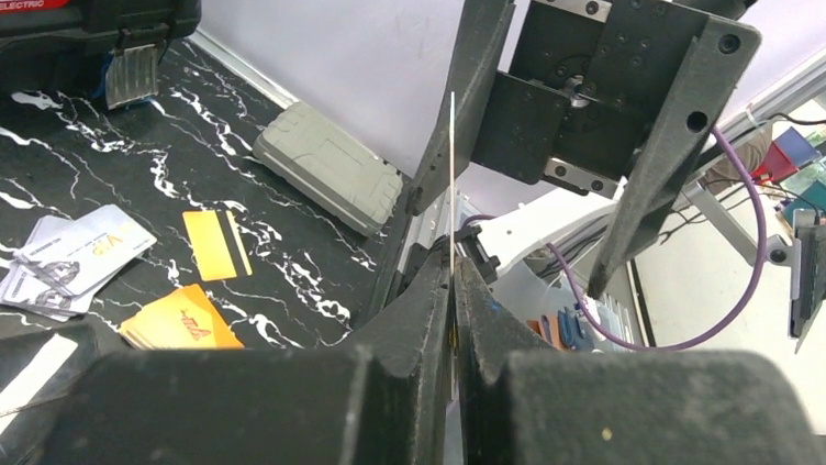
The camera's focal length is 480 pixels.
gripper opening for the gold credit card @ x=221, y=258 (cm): 5.1
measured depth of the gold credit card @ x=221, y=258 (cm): 51.3
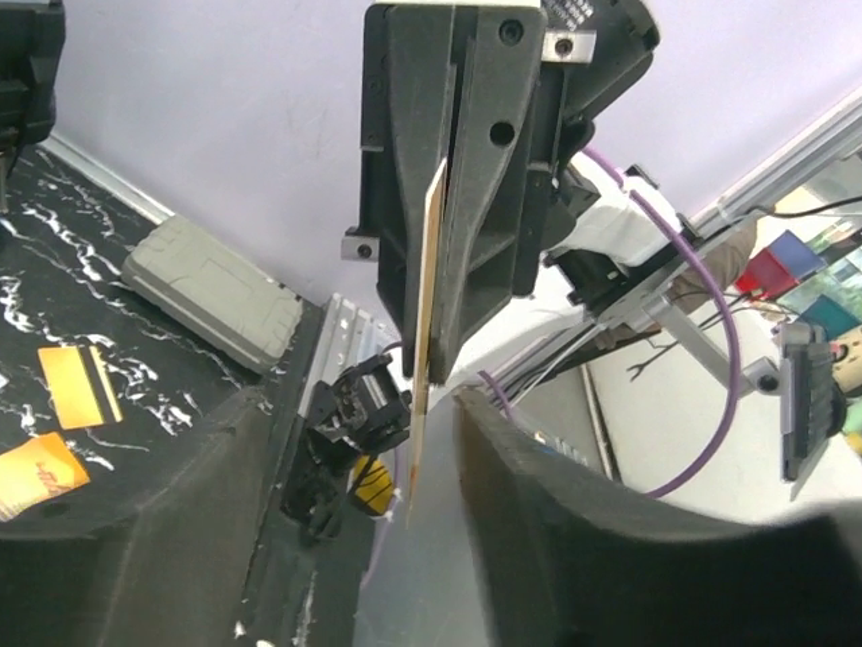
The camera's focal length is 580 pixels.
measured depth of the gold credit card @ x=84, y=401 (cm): 52.9
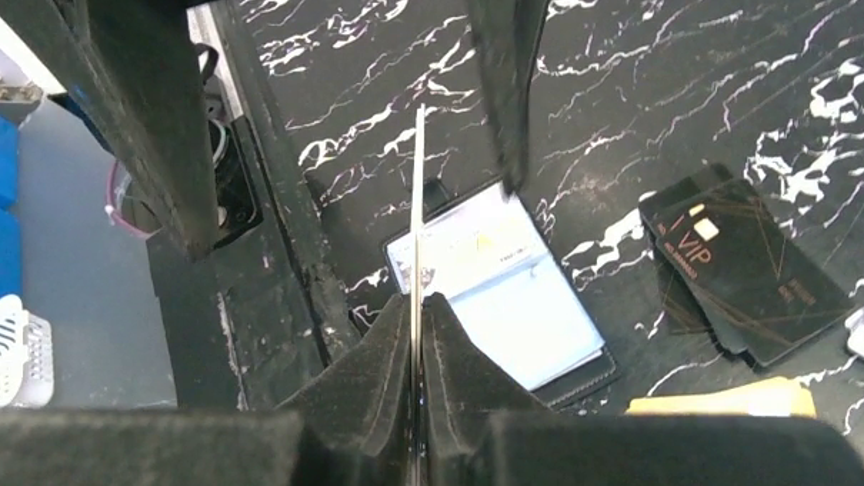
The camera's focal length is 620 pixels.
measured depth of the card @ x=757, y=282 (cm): 31.7
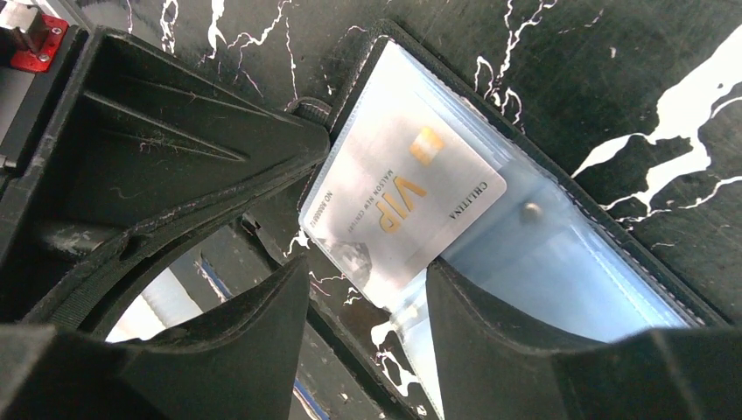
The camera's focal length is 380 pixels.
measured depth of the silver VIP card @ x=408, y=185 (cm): 13.5
